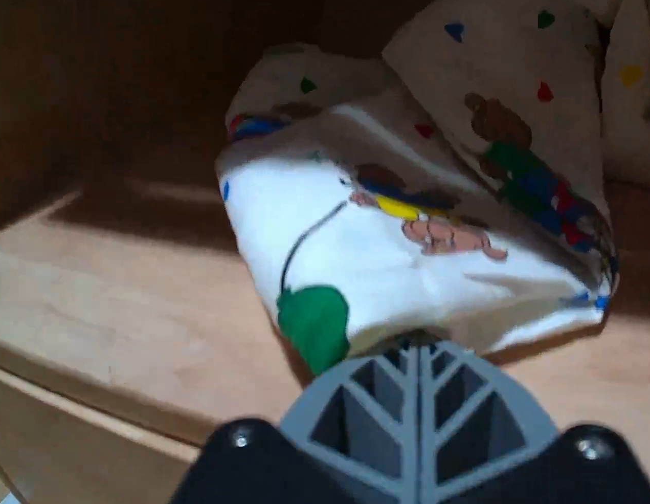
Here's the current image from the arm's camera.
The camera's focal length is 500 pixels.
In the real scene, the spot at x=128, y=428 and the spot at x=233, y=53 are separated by 270 mm, point to point.
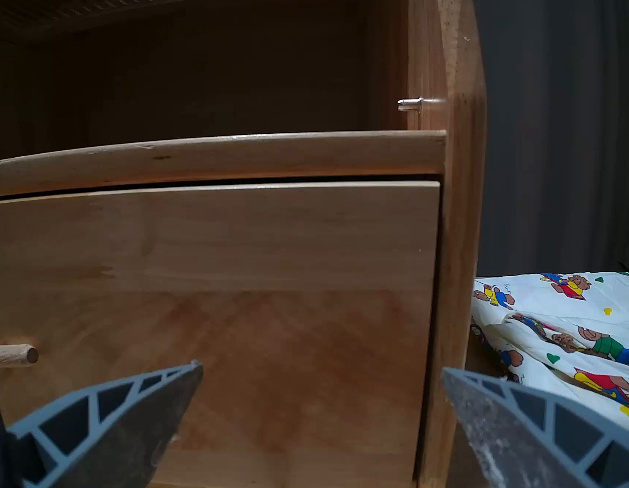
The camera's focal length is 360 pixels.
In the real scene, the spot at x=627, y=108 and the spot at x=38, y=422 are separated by 1324 mm, point to point.
